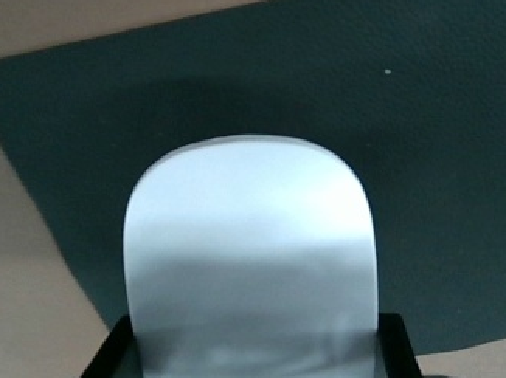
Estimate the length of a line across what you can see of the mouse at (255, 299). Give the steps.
Physical span ≈ 6.1 cm
Opposite edges: (129, 311), (375, 289)
Span in the image = √((375 − 129)² + (311 − 289)²) = 247 px
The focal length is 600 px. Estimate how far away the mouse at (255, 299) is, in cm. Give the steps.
Depth = focal length × physical span / span in the image = 600 × 6.1 / 247 = 14.8 cm
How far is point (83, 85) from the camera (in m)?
0.175
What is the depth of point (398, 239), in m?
0.211
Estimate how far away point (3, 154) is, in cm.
18.4
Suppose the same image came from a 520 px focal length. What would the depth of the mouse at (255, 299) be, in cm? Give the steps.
Depth = focal length × physical span / span in the image = 520 × 6.1 / 247 = 12.8 cm
